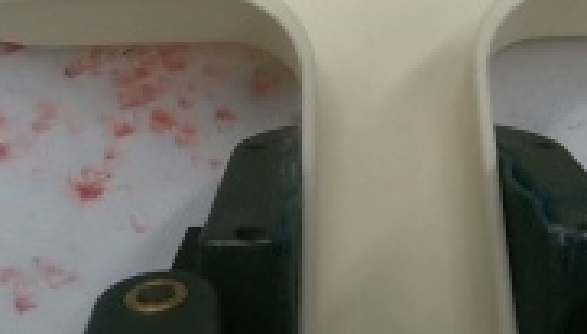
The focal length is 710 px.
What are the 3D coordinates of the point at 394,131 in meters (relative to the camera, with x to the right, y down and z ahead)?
(0.015, -0.005, 0.104)

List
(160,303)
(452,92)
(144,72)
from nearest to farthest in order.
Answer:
(160,303) < (452,92) < (144,72)

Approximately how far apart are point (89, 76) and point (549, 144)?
0.079m

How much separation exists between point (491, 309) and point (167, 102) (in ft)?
0.219

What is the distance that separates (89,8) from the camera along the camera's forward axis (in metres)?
0.099

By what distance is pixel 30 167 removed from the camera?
0.124 metres

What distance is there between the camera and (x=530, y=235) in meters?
0.076

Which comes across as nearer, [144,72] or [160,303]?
[160,303]

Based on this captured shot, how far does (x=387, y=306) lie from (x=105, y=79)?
6.5 cm

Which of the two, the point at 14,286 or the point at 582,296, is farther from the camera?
the point at 14,286

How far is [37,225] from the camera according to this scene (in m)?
0.121

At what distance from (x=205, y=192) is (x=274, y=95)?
2.0 cm

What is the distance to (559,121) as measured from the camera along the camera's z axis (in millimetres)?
117

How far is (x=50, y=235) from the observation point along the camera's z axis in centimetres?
12.0

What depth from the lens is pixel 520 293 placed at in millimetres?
79

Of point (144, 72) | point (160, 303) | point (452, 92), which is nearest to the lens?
point (160, 303)

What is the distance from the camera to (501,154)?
0.296 feet

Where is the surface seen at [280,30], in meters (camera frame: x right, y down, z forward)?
(-0.001, -0.018, 0.098)

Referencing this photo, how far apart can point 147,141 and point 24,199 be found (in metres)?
0.023

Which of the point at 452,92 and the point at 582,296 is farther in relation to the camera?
the point at 452,92

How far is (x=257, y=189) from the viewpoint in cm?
8.0

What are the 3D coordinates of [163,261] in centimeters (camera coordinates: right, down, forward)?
(-2.1, 1.6, 11.6)

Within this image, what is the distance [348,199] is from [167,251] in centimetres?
3.4
